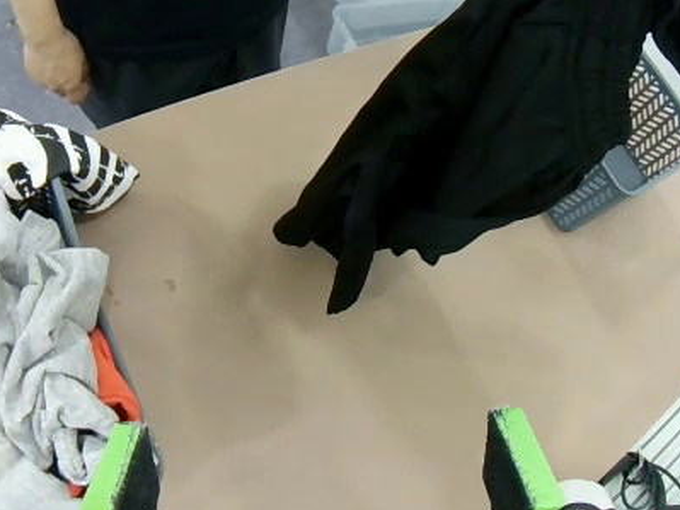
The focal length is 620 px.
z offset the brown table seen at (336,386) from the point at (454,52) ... 258 mm.
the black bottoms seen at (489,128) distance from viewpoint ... 326 mm.
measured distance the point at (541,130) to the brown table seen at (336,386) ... 350 mm.
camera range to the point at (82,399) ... 358 mm.
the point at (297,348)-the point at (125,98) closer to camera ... The point at (297,348).
